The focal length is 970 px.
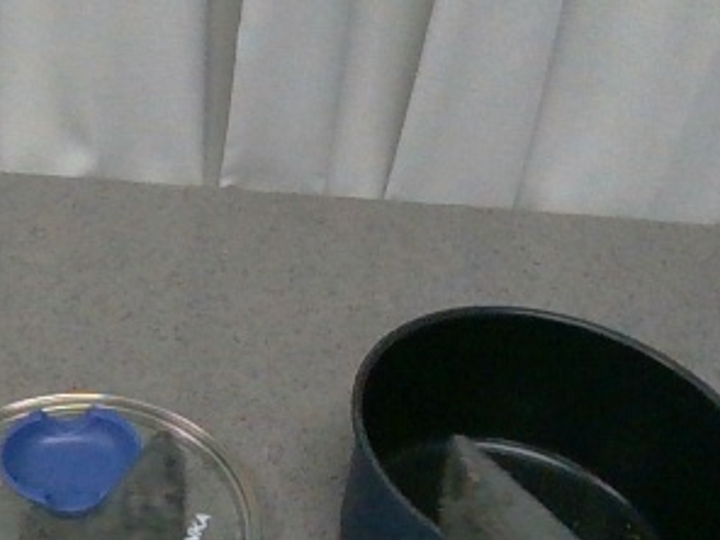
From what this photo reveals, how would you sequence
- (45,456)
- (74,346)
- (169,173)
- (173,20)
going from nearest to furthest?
(45,456)
(74,346)
(173,20)
(169,173)

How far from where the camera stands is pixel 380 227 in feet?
2.337

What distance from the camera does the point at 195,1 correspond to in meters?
0.648

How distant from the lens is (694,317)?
2.214ft

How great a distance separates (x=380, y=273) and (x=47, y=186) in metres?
0.254

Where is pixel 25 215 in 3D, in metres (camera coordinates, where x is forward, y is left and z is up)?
(0.655, 0.233, 0.039)

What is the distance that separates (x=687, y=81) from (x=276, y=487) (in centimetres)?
43.0

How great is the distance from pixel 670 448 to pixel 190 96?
394 millimetres

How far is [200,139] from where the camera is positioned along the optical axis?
2.309 ft

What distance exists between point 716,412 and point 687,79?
338mm

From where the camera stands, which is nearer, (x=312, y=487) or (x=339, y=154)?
(x=312, y=487)

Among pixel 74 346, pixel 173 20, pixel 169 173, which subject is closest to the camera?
pixel 74 346

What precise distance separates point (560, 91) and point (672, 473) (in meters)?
0.334

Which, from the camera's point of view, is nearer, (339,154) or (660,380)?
(660,380)

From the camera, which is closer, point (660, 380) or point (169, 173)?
point (660, 380)

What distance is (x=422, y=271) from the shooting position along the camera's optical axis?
0.669 meters

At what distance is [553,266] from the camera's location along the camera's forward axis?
702mm

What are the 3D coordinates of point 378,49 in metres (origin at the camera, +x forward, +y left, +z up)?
(0.691, -0.011, 0.154)

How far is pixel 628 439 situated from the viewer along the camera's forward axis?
485mm

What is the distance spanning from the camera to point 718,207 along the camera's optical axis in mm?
790

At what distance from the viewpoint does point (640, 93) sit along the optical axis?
2.356 ft

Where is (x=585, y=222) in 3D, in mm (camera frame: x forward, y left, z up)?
(764, -166, 35)

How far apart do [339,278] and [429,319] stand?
0.623ft
